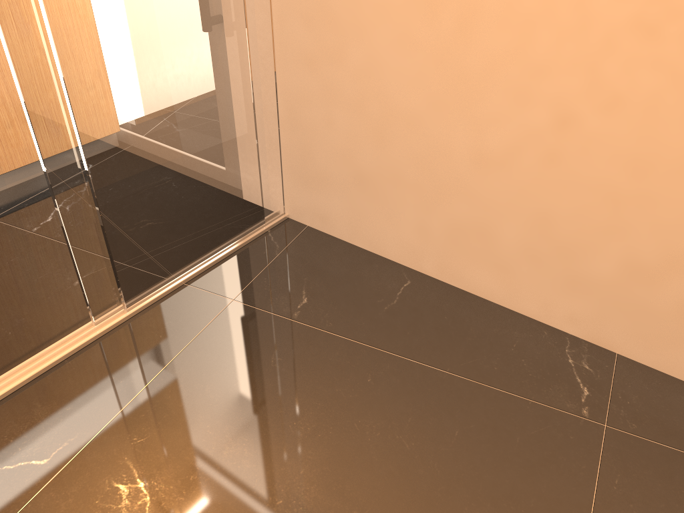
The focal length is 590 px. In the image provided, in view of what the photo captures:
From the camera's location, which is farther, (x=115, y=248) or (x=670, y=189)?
(x=115, y=248)

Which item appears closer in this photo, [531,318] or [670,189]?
[670,189]

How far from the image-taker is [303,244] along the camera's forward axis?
2.55 metres

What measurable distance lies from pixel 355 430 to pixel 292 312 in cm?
58

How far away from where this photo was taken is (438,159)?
6.83ft

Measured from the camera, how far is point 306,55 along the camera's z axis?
7.29 feet

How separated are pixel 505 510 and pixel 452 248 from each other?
98 centimetres

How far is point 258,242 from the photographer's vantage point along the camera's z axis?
257 cm

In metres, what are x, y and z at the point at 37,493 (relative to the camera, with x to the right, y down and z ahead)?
(-0.81, 0.63, 1.58)

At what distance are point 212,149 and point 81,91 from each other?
570 millimetres

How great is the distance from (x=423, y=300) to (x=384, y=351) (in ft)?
1.04

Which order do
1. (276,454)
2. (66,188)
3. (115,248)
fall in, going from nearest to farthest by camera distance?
1. (276,454)
2. (66,188)
3. (115,248)

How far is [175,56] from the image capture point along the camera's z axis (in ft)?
6.35

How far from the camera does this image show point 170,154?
6.77 ft

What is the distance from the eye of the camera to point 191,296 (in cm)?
226

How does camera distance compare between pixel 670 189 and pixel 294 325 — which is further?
pixel 294 325

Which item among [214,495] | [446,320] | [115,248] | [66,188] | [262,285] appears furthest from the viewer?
[262,285]

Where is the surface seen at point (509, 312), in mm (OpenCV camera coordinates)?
(616, 205, 2182)

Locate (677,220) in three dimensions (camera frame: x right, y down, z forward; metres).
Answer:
(0.95, -0.10, 1.68)

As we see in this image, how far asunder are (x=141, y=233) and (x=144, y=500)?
91 cm

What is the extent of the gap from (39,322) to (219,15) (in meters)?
1.26

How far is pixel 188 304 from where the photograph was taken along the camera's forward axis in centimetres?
222

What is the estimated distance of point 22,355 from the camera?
200cm
